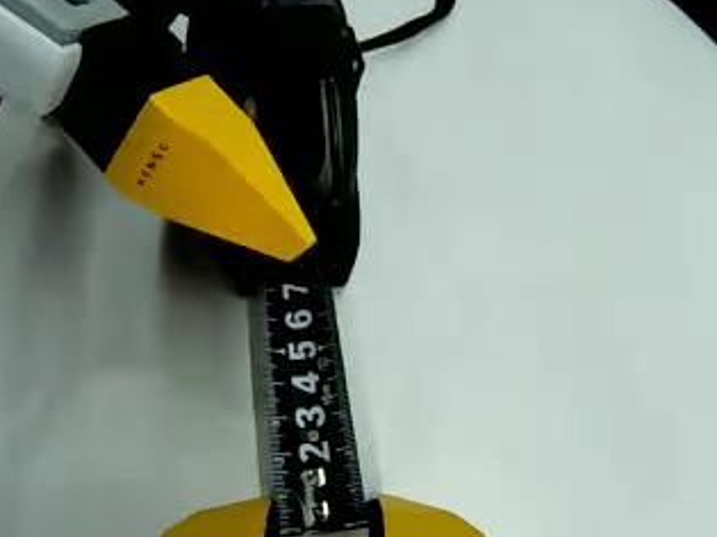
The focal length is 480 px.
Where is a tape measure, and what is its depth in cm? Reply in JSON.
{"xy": [315, 488], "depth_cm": 10.7}
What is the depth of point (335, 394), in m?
0.125
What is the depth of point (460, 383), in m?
0.144
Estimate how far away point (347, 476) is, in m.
0.110
